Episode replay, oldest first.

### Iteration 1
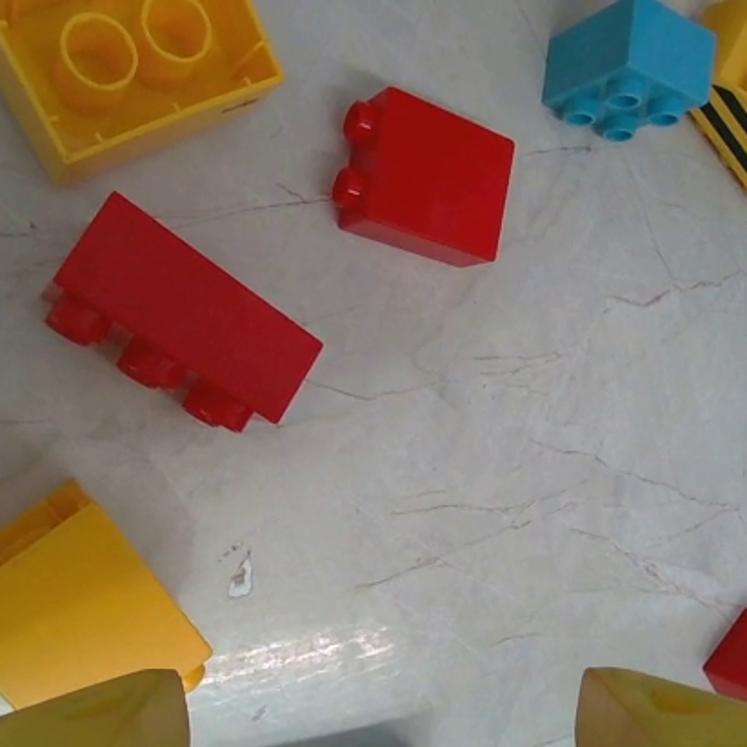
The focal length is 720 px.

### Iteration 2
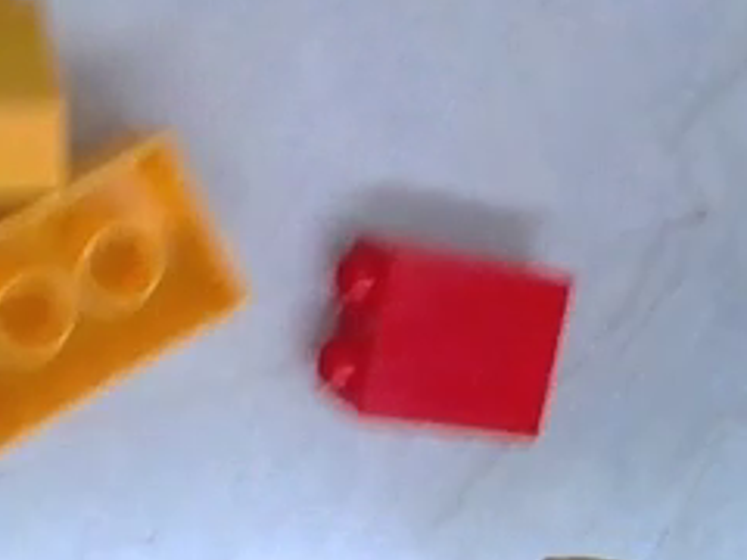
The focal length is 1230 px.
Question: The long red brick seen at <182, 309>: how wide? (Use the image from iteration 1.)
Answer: 2.6 cm

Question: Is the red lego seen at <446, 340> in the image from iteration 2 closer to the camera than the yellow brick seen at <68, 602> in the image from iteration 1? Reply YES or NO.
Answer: NO

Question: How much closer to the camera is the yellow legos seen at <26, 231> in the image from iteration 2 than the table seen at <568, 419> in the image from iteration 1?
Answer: 3.2 cm

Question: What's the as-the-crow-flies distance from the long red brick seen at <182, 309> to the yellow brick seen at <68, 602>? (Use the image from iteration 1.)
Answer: 5.6 cm

